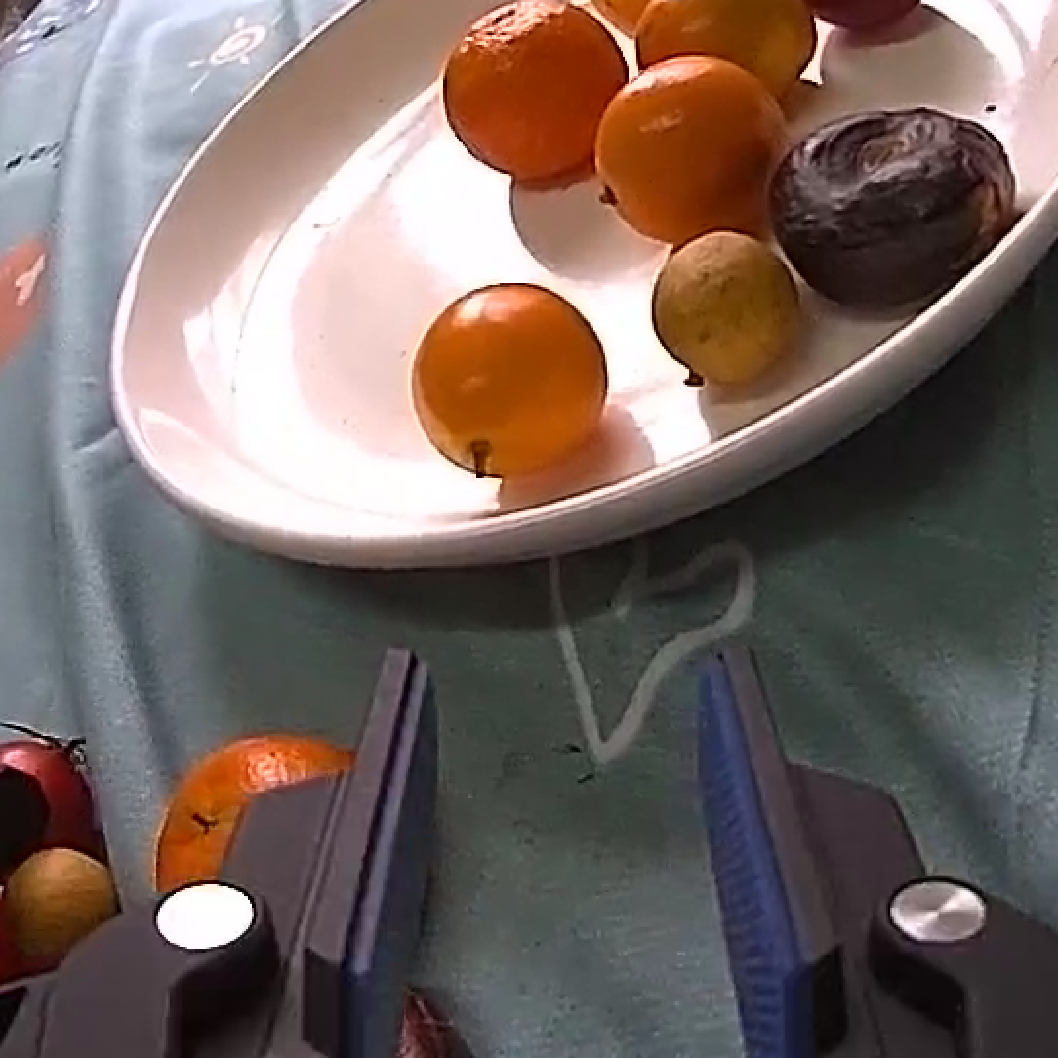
- the small yellow fruit @ (729, 297)_width (mm): 26
- estimated depth of the large orange @ (533, 77) (mm): 279
- the smoother orange @ (186, 807) camera range (mm): 181
